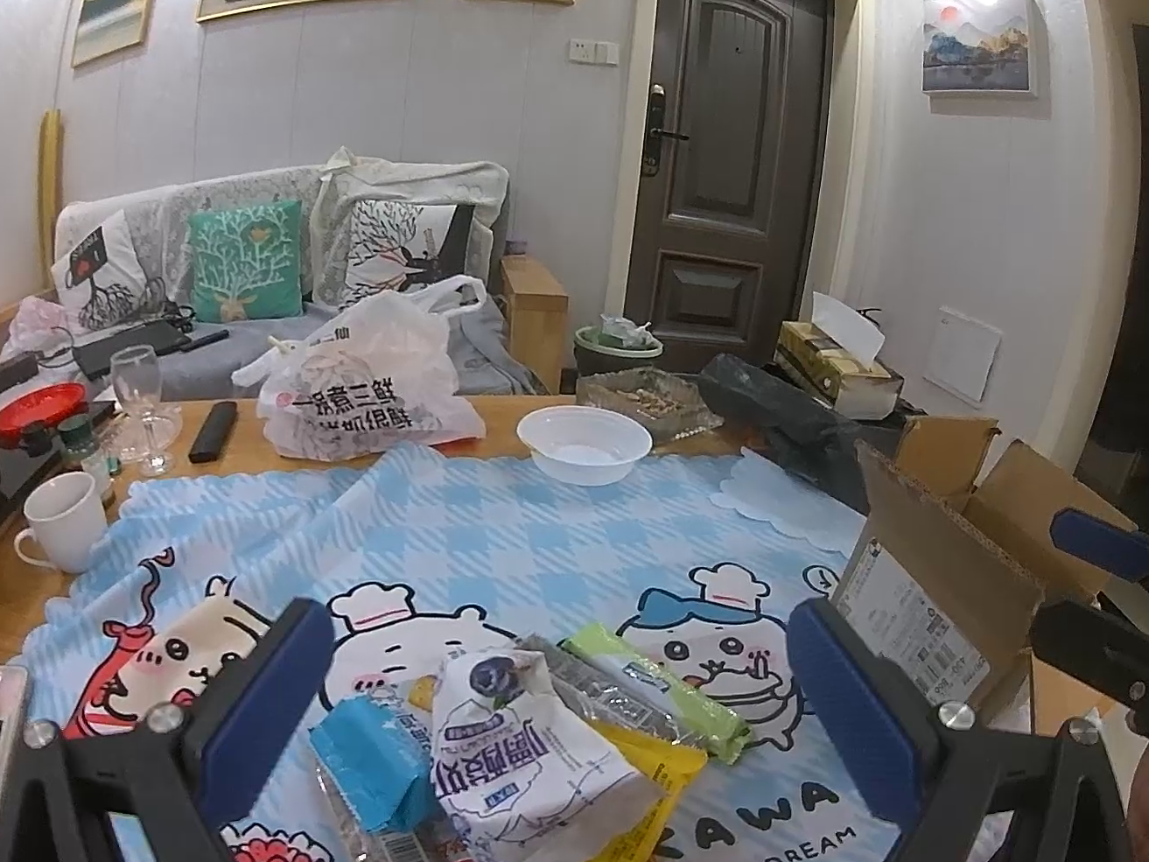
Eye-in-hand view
Moving at the same steady speed straight from the camera, which could the gripper reach first, the remote or the blue packet at [371, 764]? The blue packet.
If pixel rows were numbered from the bottom of the photo upward, which of the yellow packet at [616, 859] or the green bar would sit on a higher-numbered row? The green bar.
A point further along the ray from the yellow packet at [616, 859] past the remote lies on which side of the remote, right or left? Left.
If pixel size alone were used to judge real size, would that method overestimate or underestimate the remote relative to the white packet at [528, 764]? Underestimate.
Of left or right, which half of the picture contains the part of the white plastic bag at [367, 396]? Left.
